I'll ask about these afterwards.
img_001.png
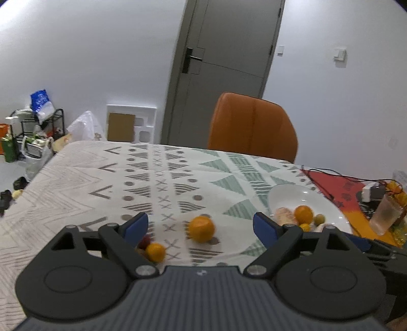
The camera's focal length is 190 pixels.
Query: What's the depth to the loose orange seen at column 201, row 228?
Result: Close to 24.7 cm.
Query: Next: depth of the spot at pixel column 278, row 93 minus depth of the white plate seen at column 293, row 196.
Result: By about 104.3 cm.
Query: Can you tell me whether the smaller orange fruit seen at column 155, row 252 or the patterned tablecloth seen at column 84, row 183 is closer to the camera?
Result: The smaller orange fruit is the nearer one.
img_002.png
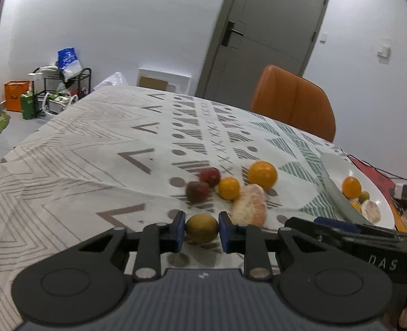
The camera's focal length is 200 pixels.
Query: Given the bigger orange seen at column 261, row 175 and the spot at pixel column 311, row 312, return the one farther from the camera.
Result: The bigger orange seen at column 261, row 175 is further.
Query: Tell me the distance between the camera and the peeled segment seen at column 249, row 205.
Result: Depth: 19.3 cm.
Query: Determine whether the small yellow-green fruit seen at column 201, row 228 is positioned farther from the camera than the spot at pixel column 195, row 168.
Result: No.
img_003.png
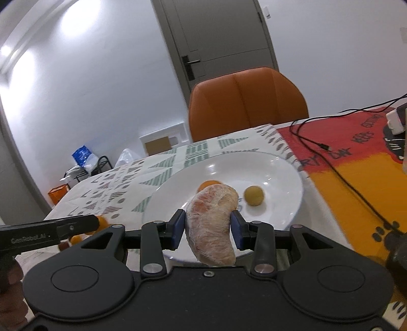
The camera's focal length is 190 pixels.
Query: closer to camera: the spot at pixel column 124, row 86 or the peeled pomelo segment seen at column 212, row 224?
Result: The peeled pomelo segment seen at column 212, row 224 is in front.
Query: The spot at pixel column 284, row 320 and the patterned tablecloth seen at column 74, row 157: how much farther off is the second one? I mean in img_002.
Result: Something like 15.3 cm.
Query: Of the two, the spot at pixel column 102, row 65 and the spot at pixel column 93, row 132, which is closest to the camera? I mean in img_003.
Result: The nearer one is the spot at pixel column 102, row 65.
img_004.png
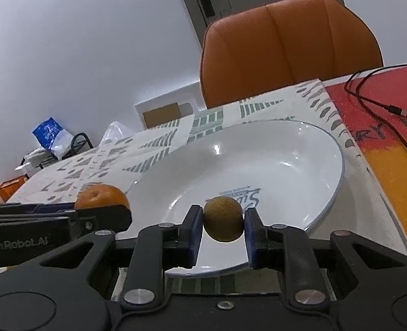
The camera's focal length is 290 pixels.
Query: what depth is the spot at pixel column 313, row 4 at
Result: Depth: 64.2 cm.
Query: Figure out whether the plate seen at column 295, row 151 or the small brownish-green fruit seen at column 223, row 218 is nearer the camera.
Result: The small brownish-green fruit is nearer the lens.
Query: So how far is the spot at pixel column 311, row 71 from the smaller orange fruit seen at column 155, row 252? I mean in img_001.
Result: About 139.3 cm apart.
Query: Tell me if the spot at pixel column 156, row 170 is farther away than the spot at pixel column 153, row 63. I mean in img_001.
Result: No.
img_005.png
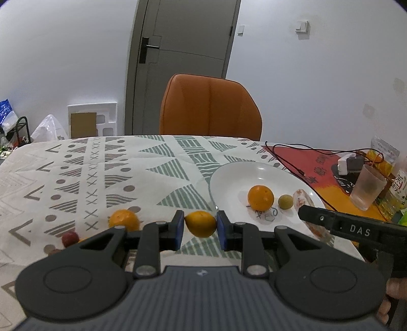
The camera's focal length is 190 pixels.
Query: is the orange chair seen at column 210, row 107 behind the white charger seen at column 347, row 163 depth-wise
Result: Yes.
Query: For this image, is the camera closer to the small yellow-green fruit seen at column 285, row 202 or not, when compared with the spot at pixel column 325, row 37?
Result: Yes.
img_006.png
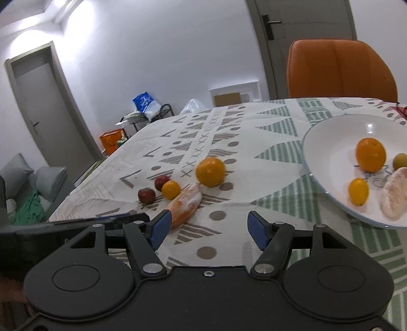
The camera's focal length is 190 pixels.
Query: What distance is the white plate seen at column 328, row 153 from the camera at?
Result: The white plate seen at column 328, row 153 sits about 20.4 cm away.
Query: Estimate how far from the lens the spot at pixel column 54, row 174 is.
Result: About 119.0 cm.
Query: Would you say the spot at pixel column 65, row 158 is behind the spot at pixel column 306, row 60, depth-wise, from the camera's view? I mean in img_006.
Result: Yes.
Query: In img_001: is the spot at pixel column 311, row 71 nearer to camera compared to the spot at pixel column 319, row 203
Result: No.
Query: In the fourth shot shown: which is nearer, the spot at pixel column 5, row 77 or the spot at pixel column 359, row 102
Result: Pretty sure it's the spot at pixel column 359, row 102.
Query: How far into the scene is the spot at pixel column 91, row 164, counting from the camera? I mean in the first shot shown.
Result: Looks like 35.7 cm.
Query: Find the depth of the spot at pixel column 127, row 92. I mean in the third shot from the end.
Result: 177.4 cm or so.
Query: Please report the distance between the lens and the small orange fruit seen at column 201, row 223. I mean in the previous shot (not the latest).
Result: The small orange fruit seen at column 201, row 223 sits about 13.2 cm away.
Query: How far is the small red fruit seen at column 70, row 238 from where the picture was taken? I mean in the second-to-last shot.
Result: Around 16.5 cm.
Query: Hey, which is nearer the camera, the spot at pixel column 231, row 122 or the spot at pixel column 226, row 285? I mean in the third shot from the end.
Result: The spot at pixel column 226, row 285 is closer.
